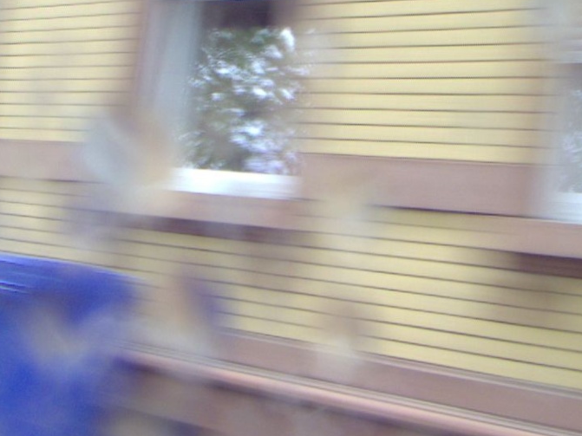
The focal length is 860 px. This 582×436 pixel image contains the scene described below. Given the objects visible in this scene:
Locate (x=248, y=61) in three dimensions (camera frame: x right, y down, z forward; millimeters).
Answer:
(-290, -1015, 5884)

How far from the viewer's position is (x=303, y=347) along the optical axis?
4343 millimetres

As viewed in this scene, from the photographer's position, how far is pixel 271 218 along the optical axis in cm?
444

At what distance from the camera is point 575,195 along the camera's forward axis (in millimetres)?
4020

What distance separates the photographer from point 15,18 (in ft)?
18.8

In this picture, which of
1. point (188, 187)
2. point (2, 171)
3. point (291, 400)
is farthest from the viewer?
point (2, 171)

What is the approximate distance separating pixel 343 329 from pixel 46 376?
148 cm

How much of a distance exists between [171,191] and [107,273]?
23.9 inches

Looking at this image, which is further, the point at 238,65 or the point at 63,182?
the point at 238,65

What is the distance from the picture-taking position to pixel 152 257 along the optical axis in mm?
4893

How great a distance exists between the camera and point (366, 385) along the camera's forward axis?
13.5 feet

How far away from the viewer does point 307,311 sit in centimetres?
437

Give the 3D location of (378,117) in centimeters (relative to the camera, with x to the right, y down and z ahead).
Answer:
(43, -48, 431)

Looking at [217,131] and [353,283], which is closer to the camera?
[353,283]

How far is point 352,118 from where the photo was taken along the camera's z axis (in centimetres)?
439

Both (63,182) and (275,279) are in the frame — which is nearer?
(275,279)

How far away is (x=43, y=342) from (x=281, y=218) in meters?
1.32

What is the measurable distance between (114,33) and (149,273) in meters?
1.46

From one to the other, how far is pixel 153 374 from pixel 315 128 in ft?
5.20

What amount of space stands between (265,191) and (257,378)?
3.32 feet

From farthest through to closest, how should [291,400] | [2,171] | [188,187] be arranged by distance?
[2,171]
[188,187]
[291,400]

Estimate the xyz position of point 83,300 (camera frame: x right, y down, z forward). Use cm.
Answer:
(-107, 41, 436)

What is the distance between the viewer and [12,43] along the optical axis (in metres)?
5.71
